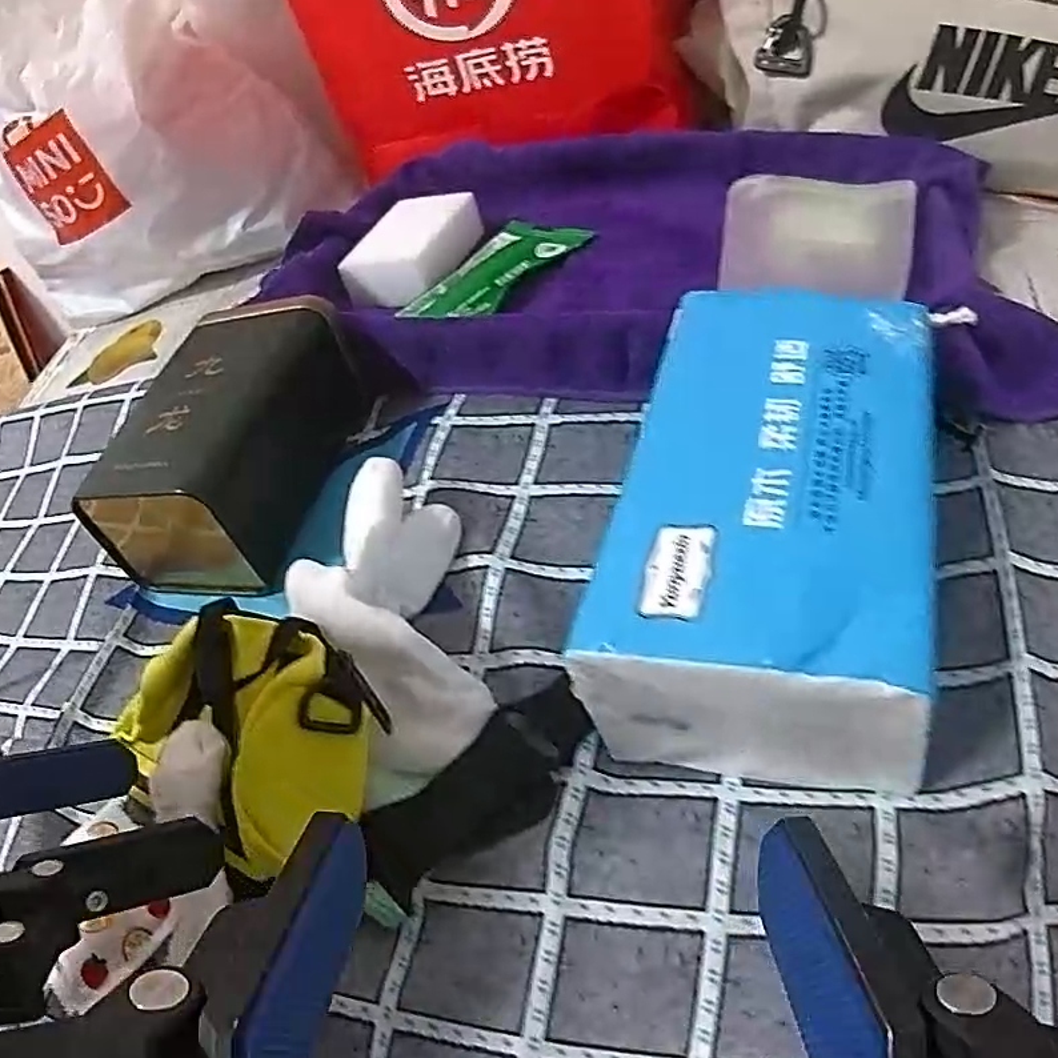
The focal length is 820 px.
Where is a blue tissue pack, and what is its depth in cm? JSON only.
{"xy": [756, 625], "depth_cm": 18.4}
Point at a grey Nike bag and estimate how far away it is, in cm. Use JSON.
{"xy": [1052, 36], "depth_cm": 30.2}
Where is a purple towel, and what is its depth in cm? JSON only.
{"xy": [593, 319], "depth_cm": 30.5}
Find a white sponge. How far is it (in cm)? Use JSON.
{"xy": [423, 235], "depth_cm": 39.6}
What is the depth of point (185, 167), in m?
0.428
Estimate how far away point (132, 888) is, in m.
0.166
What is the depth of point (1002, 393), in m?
0.269
